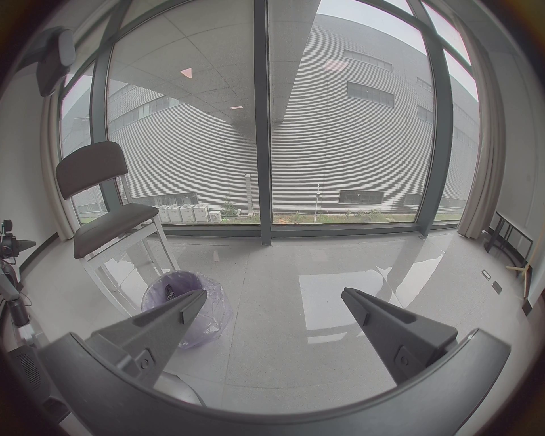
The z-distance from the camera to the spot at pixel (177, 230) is 42.7 inches.
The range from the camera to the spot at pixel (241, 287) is 27.3 inches.
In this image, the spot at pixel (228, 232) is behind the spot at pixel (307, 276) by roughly 13.0 inches.
